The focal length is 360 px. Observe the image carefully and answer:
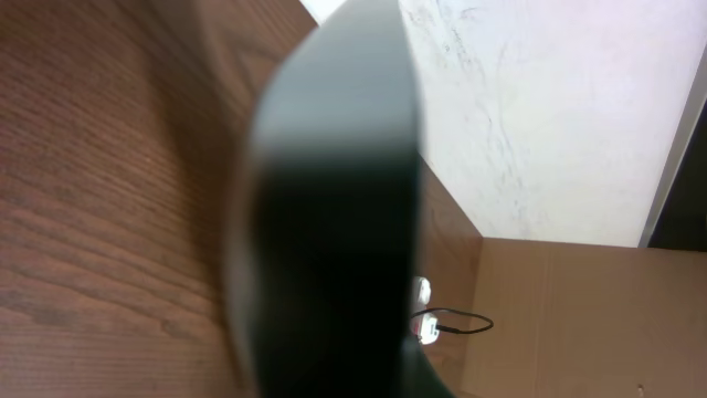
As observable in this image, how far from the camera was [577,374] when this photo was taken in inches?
31.34

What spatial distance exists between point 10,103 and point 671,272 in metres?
1.075

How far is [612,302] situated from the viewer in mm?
812

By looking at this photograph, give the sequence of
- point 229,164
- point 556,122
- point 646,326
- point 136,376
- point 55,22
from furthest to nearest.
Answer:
point 646,326 > point 556,122 > point 229,164 > point 136,376 > point 55,22

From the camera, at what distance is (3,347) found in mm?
202

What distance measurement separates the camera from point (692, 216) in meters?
0.657

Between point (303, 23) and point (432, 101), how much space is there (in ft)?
0.704

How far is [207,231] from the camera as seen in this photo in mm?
306

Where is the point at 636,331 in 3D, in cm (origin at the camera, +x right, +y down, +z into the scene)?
(60.8, 28.5, 77.0)

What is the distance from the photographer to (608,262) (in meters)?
0.847

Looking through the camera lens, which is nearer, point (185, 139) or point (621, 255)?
point (185, 139)

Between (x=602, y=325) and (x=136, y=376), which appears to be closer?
(x=136, y=376)

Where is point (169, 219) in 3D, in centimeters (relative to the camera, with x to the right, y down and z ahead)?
(-14.6, 1.5, 27.9)

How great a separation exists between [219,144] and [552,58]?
36.5 centimetres

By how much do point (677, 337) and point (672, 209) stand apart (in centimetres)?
29.3

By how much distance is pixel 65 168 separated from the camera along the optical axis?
0.728ft

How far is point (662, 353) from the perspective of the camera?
2.411 ft

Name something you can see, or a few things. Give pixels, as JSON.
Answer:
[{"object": "dark blurred slab", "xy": [330, 221]}]
